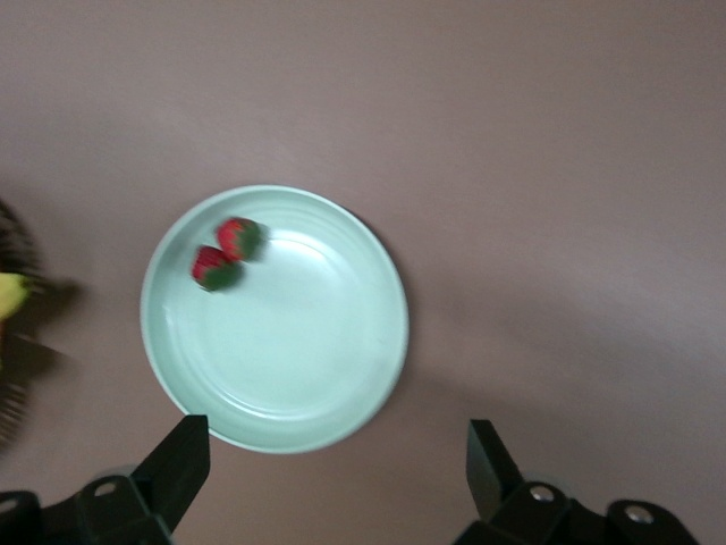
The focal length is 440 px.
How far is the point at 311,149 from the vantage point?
0.331 metres

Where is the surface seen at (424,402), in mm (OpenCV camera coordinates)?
(45, 97, 342)

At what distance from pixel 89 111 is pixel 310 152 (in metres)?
0.181

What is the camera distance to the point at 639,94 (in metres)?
0.305

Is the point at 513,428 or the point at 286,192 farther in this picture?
the point at 513,428

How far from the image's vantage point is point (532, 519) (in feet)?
0.311

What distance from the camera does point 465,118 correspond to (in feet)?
1.043

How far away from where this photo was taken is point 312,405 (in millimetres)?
342

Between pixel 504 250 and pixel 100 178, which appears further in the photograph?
pixel 100 178

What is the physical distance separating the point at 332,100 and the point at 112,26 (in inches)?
7.15

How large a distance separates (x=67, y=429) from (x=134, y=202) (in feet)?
0.674

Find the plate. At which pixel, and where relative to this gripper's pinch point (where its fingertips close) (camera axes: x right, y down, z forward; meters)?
(329, 385), offset (-0.018, 0.022, 0.177)

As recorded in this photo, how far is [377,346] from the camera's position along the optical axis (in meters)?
0.330

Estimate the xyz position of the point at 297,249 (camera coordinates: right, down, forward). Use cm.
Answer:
(-5.3, -2.1, 33.6)

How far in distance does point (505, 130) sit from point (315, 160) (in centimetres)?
14.0

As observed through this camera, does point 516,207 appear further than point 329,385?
No

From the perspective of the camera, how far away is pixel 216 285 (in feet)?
1.059

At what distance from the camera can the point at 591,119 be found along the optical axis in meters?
0.310
